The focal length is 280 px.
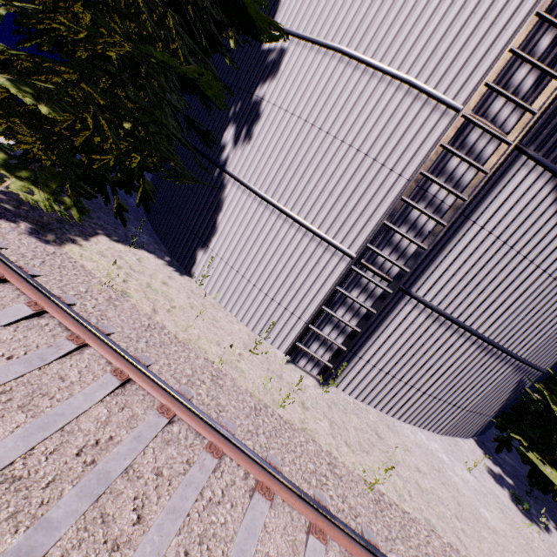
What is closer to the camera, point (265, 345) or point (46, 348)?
point (46, 348)

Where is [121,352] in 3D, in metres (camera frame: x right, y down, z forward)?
(-2.08, 0.99, 3.69)

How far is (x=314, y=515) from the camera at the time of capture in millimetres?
3373

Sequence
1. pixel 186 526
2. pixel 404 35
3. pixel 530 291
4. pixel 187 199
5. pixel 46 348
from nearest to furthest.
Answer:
pixel 186 526, pixel 46 348, pixel 404 35, pixel 530 291, pixel 187 199

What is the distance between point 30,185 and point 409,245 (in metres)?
7.31

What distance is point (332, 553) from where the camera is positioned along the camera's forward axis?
3.23m

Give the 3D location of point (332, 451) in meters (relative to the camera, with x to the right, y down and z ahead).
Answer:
(0.94, 2.99, 4.82)

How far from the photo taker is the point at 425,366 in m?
6.34

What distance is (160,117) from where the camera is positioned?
657 centimetres

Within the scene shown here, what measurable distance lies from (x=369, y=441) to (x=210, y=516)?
3781 mm

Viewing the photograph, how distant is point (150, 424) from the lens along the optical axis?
3.31m

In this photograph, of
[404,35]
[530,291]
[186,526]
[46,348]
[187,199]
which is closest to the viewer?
[186,526]

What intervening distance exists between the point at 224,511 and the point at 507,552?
18.8 ft

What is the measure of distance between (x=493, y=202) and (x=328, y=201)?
299cm

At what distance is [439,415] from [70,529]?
7624mm

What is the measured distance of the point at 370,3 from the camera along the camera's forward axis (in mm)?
5066

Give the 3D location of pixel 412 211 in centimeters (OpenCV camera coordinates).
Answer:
(257, -130, 535)

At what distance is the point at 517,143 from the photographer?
4.79 meters

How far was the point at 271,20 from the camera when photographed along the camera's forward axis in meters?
5.59

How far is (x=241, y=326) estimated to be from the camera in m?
6.63

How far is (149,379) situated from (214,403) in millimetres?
1026

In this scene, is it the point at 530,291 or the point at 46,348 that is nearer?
the point at 46,348

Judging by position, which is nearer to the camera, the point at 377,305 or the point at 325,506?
the point at 325,506
